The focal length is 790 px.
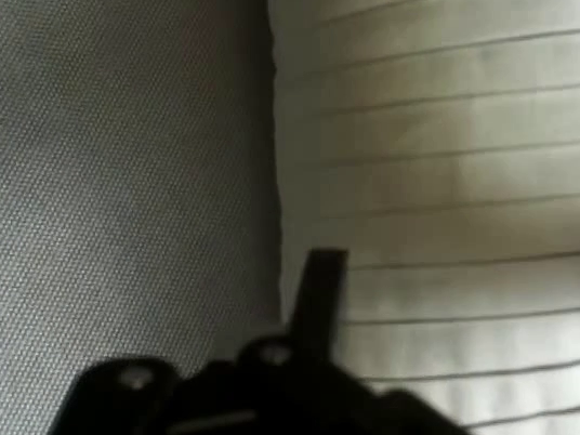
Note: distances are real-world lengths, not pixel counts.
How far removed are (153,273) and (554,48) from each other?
0.13 metres

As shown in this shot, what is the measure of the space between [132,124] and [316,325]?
0.473 ft

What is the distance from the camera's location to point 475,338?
182mm

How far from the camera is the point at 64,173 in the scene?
0.25 meters

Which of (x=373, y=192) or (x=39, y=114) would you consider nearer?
(x=373, y=192)

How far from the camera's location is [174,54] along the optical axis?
0.26m

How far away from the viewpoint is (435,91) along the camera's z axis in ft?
0.60

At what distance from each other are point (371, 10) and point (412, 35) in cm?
1.3

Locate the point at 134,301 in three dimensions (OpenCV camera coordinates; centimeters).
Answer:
(-4.5, 2.5, 24.1)

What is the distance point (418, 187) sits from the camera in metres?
0.18

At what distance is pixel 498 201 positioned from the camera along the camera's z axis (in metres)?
0.18

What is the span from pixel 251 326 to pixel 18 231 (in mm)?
72

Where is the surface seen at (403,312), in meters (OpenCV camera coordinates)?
(0.027, 0.022, 0.185)

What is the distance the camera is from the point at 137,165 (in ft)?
0.82

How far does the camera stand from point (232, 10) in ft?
0.89

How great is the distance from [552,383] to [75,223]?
143mm

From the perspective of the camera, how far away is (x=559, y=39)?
0.18m

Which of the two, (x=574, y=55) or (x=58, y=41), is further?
(x=58, y=41)

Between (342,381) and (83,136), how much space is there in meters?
0.16

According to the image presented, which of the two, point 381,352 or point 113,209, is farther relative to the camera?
point 113,209

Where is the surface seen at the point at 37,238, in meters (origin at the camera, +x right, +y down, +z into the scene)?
(-0.071, 0.006, 0.240)
